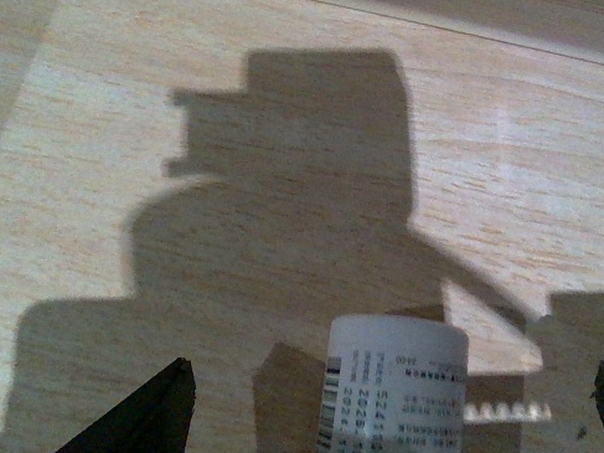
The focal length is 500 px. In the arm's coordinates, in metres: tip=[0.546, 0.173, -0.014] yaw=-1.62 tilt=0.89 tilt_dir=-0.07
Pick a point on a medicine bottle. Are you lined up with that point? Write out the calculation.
Medicine bottle: at (390, 448)
Spot straight below the gripper: (390, 378)
Gap right in the image ≈ 0.000 m
Gap up in the image ≈ -0.014 m
Image right, in the arm's axes = (cos(yaw), sin(yaw)) = (cos(-1.62), sin(-1.62)) = (-0.049, -0.999)
Image up, in the arm's axes = (-sin(yaw), cos(yaw)) = (0.999, -0.049)
Move = gap right × image right + gap up × image up = 0.000 × (-0.049, -0.999) + (-0.014) × (0.999, -0.049) = (-0.014, 0.001) m
Goal = tip + move = (0.546, 0.173) + (-0.014, 0.001) = (0.532, 0.174) m
Length of the move = √((-0.014)² + 0.001²) = 0.014 m
Lined up (within 0.02 m)? 0.014 < 0.02, so yes
